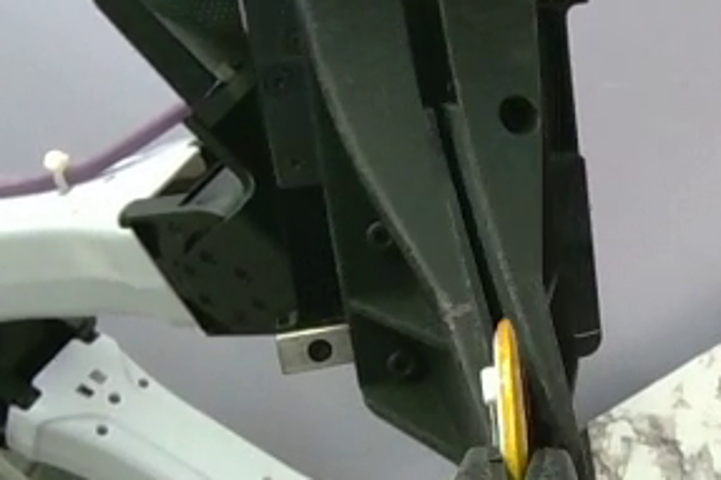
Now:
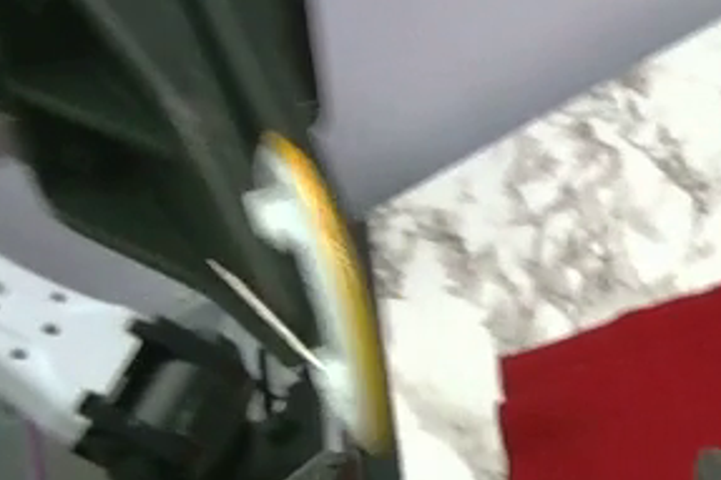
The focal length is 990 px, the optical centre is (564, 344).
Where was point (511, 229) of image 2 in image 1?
out of view
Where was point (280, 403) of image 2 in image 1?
out of view
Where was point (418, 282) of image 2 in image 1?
out of view
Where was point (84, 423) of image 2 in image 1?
out of view
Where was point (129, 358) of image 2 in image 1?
out of view
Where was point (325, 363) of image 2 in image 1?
moved
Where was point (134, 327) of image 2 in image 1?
out of view
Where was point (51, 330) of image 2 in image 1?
out of view
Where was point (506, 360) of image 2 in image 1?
out of view
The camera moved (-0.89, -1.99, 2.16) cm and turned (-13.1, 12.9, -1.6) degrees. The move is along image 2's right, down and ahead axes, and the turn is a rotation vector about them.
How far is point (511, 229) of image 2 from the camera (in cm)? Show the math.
Match in image 1: out of view, so can't triangulate
Depth ~ 67.5 cm
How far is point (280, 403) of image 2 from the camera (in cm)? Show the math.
Match in image 1: out of view, so can't triangulate
Depth ~ 64.2 cm
